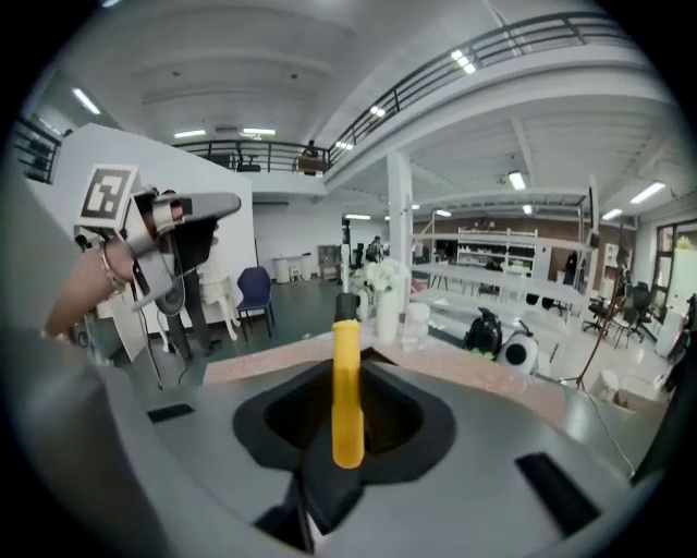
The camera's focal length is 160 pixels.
The spot at 266,228 has a depth from the camera of 443 centimeters.
As the crow flies, the spot at 272,244 to the spot at 306,226 is 123 centimeters.
The distance between the lens and the spot at 322,231 is 546 centimeters.
Between the spot at 230,154 and the spot at 217,312, the lens is nearest to the spot at 217,312.
